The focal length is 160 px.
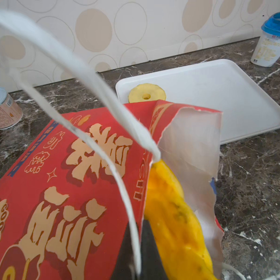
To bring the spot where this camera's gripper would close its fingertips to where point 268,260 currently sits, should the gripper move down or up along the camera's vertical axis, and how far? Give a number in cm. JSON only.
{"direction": "down", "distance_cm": 12.1}

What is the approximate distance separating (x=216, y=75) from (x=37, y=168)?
50.7 cm

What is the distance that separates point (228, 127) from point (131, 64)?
376 millimetres

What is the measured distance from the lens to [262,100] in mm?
418

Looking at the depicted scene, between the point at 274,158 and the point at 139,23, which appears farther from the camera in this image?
the point at 139,23

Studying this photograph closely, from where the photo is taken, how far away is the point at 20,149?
0.356m

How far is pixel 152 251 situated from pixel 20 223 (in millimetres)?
137

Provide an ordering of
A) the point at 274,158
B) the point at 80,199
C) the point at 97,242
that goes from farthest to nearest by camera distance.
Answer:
1. the point at 274,158
2. the point at 80,199
3. the point at 97,242

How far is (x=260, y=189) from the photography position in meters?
0.298

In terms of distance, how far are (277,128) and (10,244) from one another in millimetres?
497

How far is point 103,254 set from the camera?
105mm

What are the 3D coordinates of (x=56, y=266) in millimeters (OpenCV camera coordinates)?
(-61, 86, 113)

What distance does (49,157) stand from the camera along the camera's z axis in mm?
186

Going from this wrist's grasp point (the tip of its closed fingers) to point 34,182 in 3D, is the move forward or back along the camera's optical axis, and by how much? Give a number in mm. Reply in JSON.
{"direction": "forward", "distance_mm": 73}

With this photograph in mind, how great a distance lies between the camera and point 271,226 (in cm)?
26.5

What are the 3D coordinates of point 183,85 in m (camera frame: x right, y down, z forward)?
(0.126, -0.148, 0.457)

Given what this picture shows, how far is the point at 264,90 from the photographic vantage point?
44.4 centimetres

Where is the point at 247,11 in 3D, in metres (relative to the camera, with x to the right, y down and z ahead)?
(0.379, -0.425, 0.558)

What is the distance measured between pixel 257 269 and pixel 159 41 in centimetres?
58.8

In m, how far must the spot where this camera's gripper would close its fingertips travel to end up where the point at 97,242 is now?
0.037

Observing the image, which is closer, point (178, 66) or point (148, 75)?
point (148, 75)

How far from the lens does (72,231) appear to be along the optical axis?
4.81 inches

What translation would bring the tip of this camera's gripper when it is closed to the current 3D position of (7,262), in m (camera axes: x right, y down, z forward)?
(-0.105, 0.043, 0.031)

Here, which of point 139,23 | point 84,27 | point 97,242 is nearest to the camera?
point 97,242

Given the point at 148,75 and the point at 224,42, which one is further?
the point at 224,42

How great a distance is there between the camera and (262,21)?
60.3 cm

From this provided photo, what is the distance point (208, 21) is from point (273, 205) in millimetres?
553
